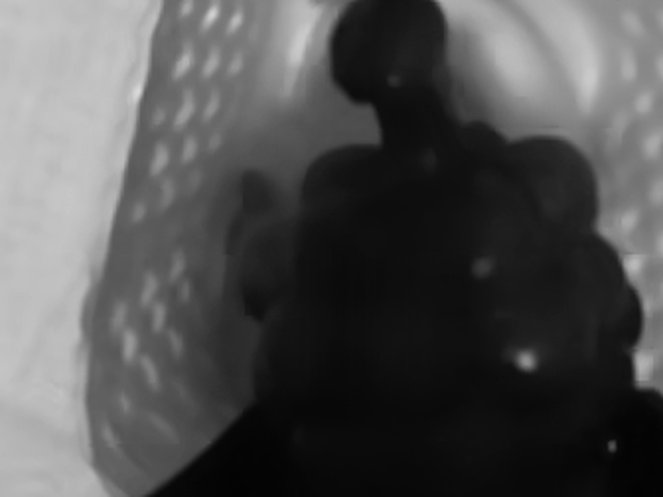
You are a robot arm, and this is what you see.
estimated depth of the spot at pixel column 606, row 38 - 25.3 cm
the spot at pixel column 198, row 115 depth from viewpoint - 22.1 cm
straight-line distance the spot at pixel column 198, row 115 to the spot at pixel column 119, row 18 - 7.7 cm
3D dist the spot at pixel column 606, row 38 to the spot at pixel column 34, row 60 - 21.2 cm
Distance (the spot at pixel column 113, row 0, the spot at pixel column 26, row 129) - 5.9 cm
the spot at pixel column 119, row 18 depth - 26.7 cm
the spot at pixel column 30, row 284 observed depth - 29.6 cm
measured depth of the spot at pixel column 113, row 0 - 26.5 cm
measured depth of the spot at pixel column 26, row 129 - 27.8 cm
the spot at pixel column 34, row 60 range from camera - 27.1 cm
